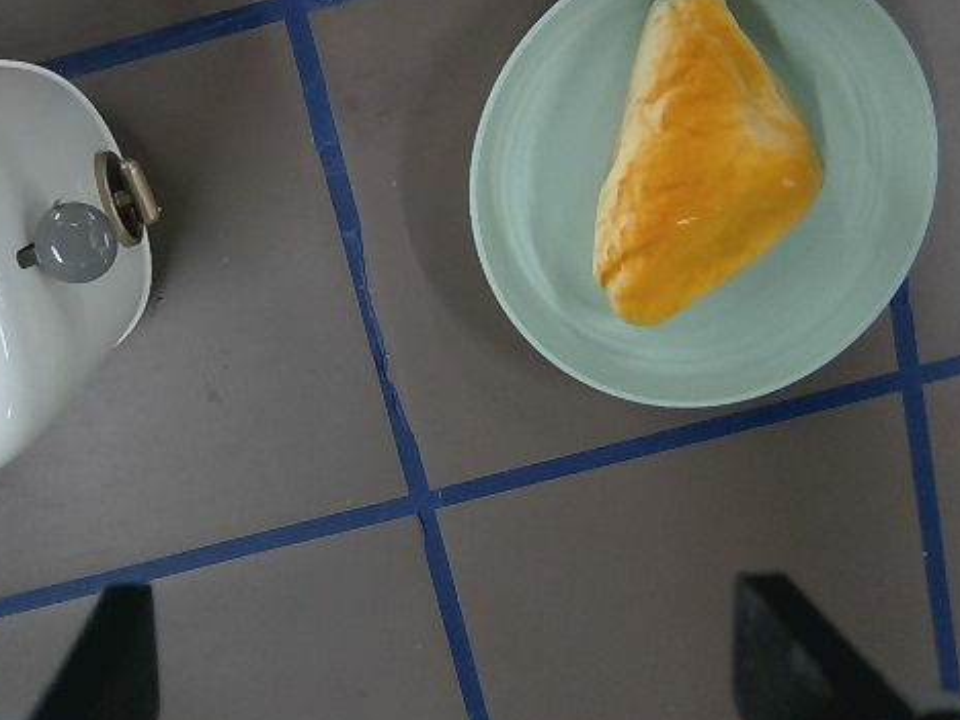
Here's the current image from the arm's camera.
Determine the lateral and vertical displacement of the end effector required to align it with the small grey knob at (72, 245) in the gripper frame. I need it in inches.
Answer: Roughly 3.9 inches left and 2.0 inches up.
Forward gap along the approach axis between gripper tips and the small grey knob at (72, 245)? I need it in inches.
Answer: About 5.0 inches.
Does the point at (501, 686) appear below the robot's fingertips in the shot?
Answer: Yes.
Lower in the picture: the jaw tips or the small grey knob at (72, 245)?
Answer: The jaw tips are lower in the picture.
